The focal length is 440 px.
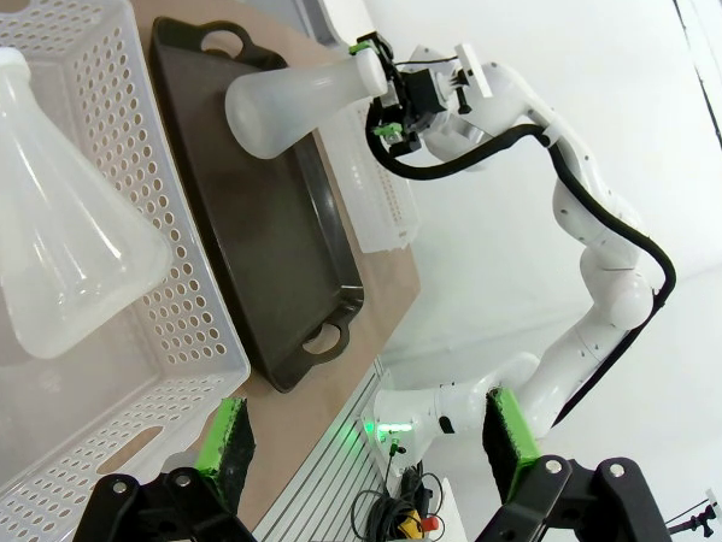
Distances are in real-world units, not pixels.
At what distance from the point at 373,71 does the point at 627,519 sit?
41.4cm

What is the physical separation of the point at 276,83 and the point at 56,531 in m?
0.44

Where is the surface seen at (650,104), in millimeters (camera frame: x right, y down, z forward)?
(1119, -644, 1338)

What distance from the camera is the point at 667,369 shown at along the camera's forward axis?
1.43 metres

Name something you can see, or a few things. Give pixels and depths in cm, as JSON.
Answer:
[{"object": "flask", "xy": [58, 245], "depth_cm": 17.8}]

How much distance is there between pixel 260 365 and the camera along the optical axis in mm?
395

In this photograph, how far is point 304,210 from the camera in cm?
58.4

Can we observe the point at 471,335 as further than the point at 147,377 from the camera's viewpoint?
Yes

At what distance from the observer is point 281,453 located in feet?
1.33

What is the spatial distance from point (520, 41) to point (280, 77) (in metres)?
1.34

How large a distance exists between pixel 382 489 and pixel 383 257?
55.7 centimetres

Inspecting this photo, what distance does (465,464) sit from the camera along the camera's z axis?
5.449ft

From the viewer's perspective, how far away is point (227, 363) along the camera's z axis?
0.958 feet

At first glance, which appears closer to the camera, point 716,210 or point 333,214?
point 333,214

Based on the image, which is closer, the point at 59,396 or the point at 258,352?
the point at 59,396

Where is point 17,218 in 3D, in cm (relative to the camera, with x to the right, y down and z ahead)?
(-16.7, -2.6, 16.5)

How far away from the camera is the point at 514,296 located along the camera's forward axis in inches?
72.17

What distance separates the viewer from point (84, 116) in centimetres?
26.3
